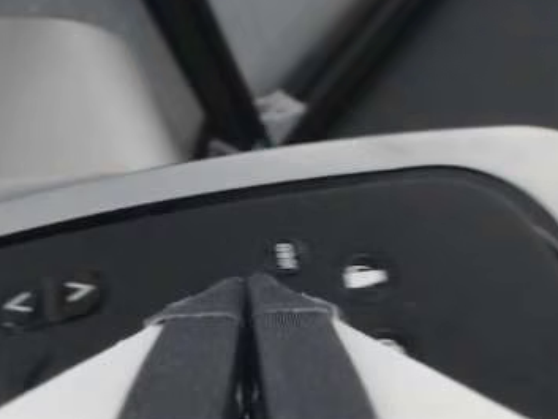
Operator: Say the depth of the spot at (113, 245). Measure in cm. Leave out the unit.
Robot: 19.5
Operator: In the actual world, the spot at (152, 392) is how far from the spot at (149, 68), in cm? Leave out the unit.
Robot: 36.5
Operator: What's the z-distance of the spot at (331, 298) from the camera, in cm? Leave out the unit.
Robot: 18.7
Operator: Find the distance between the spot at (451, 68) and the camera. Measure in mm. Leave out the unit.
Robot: 552
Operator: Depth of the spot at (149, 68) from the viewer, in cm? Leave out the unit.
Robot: 43.4
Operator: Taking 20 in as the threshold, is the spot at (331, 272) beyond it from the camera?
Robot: no
